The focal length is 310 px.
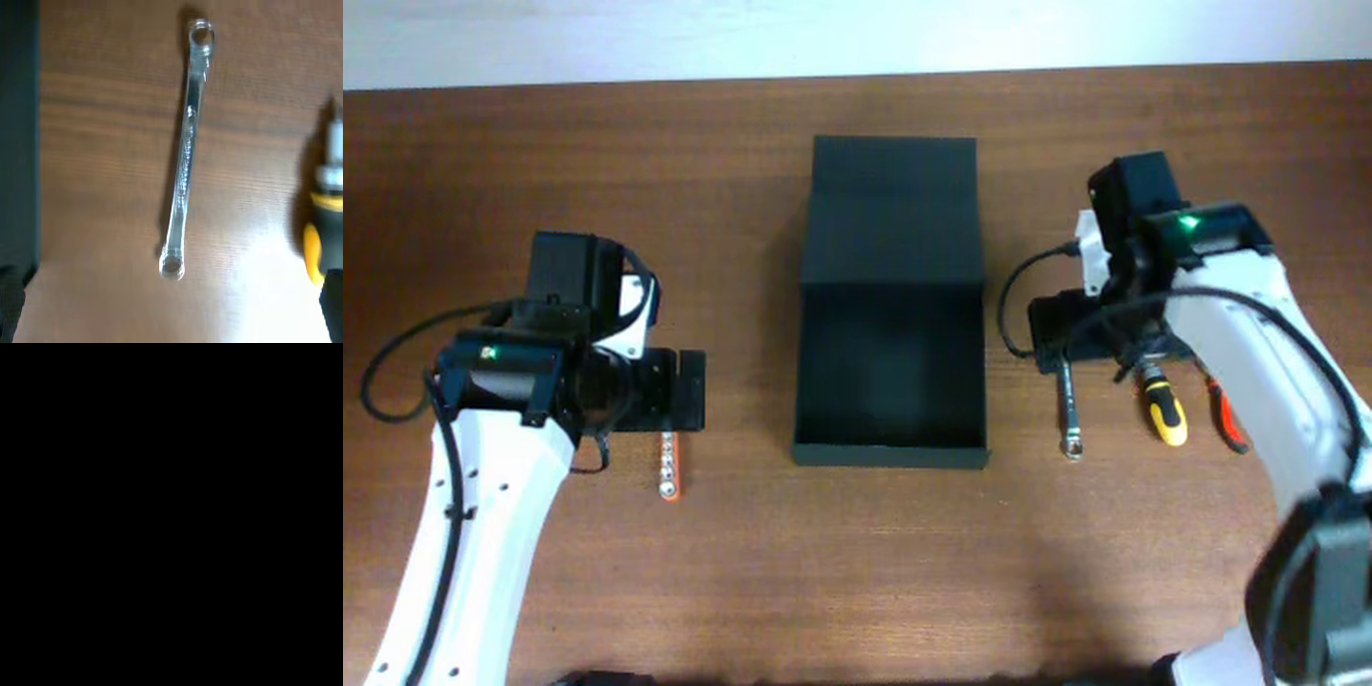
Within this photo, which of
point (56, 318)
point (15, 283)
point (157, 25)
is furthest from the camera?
point (56, 318)

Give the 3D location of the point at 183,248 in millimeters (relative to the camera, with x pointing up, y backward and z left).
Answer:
(-55, -222, -9)

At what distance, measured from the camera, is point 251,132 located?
19.3cm

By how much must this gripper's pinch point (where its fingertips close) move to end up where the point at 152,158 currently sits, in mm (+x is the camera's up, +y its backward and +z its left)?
(43, -106, 12)

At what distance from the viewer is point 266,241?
0.22 m

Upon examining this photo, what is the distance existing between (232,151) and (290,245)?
0.270 ft

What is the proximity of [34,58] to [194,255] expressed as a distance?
0.545ft

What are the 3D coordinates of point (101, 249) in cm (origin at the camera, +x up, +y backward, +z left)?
(-5.6, -22.4, 5.1)

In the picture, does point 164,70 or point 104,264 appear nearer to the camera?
point 164,70

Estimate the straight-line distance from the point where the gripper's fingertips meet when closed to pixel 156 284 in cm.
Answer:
14.7

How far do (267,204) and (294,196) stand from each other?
1.8 cm

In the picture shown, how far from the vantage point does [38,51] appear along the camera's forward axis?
0.18 m

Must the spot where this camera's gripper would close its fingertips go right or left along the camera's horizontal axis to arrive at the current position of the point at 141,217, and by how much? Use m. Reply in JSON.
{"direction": "left", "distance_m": 0.021}

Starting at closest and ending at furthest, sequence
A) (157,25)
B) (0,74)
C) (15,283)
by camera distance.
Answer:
(15,283)
(0,74)
(157,25)

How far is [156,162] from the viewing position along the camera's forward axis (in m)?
0.20

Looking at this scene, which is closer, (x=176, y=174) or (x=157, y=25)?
(x=157, y=25)

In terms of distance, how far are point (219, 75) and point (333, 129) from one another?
0.242ft

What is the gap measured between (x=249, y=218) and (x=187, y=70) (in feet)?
0.35

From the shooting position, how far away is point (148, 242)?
22.1cm

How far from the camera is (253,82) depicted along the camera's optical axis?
184 mm

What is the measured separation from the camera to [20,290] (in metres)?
0.10

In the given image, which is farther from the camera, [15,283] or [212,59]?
[212,59]

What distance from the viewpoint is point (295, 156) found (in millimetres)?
197

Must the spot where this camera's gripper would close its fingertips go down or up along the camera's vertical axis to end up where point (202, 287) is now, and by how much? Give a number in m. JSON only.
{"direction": "down", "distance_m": 0.052}

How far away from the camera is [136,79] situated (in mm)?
185

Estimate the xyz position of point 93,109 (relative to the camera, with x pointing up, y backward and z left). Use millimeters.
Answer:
(38, -192, 48)

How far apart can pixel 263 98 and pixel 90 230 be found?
146 mm
